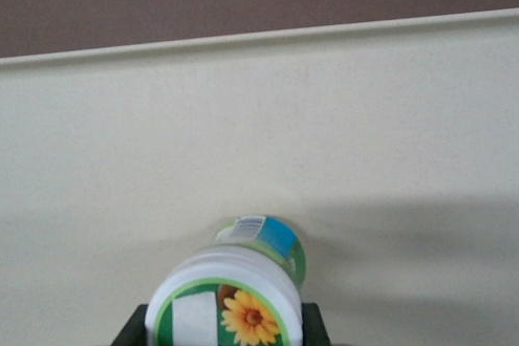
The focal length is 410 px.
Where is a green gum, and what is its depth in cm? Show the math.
Location: (225, 333)
Edges: (146, 312), (302, 318)
Apparent span = √((302 − 146)² + (318 − 312)²) = 156 px
Actual span ≈ 5.2 cm
Depth = focal length × actual span ÷ apparent span = 410 × 5.2 ÷ 156 = 13.7 cm
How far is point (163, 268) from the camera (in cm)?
22.5
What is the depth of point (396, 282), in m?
0.207
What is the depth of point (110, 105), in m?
0.222
